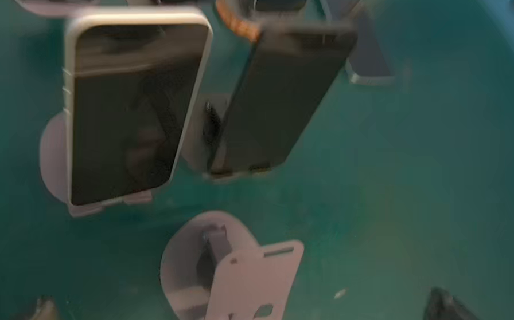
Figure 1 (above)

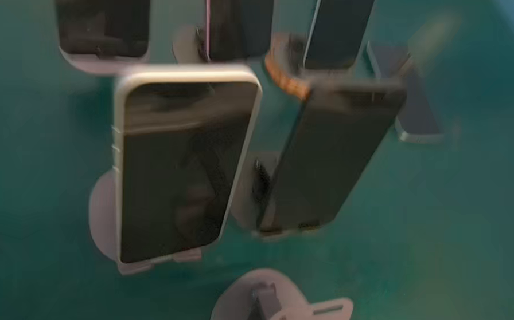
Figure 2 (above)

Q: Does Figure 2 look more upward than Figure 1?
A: yes
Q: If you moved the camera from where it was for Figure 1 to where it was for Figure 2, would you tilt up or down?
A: up
